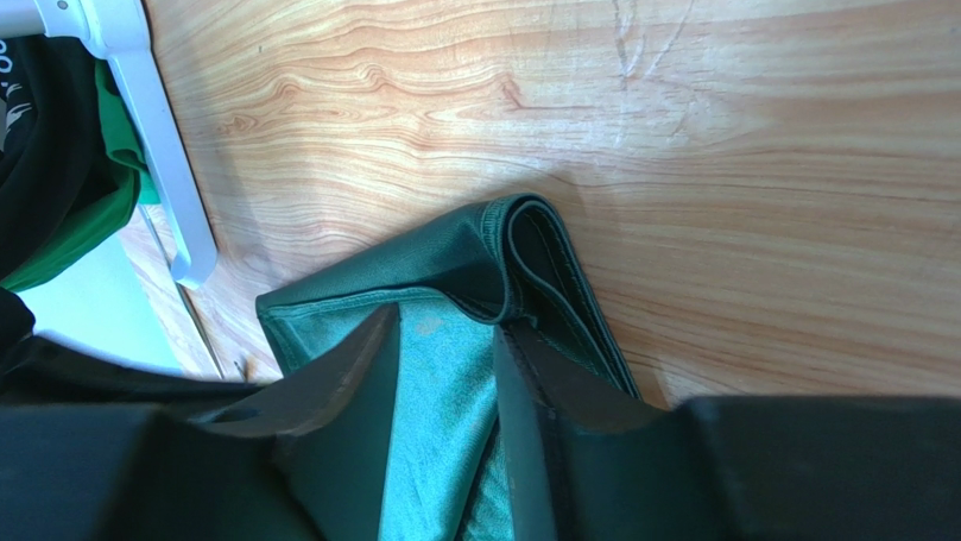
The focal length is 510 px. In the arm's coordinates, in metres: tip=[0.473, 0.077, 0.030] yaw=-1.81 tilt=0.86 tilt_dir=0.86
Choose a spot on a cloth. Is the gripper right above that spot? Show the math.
Cloth: at (481, 270)
Where the gripper would land: (466, 300)
Error right in the image ≈ 0.006 m
Error up in the image ≈ 0.014 m
Image right, in the arm's axes = (cos(yaw), sin(yaw)) = (cos(-1.81), sin(-1.81)) = (-0.237, -0.972)
Image up, in the arm's axes = (-sin(yaw), cos(yaw)) = (0.972, -0.237)
Move = error right * image right + error up * image up = 0.006 * (-0.237, -0.972) + 0.014 * (0.972, -0.237) = (0.012, -0.009) m
New position = tip + move = (0.473, 0.077) + (0.012, -0.009) = (0.485, 0.068) m
Length of the move = sqrt(0.012^2 + (-0.009)^2) = 0.015 m
Lined up (within 0.02 m)? 0.015 < 0.02, so yes
